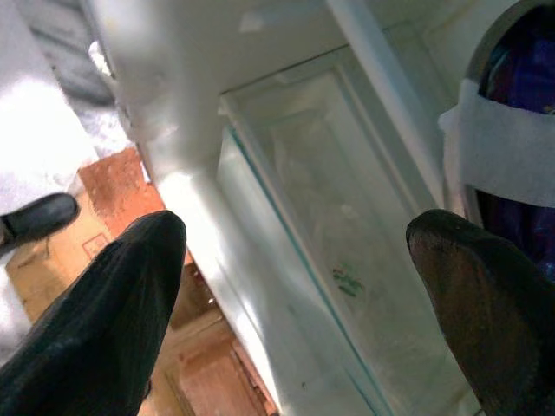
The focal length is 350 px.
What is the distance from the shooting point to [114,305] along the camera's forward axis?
60 millimetres

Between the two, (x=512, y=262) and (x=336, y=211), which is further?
(x=336, y=211)

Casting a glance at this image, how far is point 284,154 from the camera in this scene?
37.0 centimetres

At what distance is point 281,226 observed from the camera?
30.6cm

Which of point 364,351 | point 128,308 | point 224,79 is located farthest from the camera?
point 364,351

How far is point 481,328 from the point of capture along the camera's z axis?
0.071m

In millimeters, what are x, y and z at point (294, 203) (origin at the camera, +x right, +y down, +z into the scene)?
(18, -1, 366)

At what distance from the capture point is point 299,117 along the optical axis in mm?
377

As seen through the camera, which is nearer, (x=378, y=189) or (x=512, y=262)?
(x=512, y=262)

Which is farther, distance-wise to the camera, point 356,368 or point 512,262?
point 356,368

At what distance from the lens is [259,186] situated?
30.7cm

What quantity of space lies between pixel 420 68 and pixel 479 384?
1.195 ft

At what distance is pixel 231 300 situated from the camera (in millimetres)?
501

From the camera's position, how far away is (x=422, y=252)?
0.094 m

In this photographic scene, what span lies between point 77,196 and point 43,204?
2.33 inches

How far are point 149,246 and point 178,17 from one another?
5.90 inches

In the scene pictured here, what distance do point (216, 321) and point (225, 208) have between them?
30.9 centimetres

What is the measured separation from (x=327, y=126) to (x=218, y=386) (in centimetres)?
41.9

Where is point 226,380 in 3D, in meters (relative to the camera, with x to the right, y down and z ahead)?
(-0.077, 0.270, 0.536)

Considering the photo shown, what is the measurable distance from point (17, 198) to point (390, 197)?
2.224 feet

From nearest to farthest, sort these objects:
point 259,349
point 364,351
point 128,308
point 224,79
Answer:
point 128,308 < point 224,79 < point 364,351 < point 259,349

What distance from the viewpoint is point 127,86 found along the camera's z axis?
0.217 m

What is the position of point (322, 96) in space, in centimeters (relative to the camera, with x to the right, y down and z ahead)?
(4.7, -11.3, 36.8)
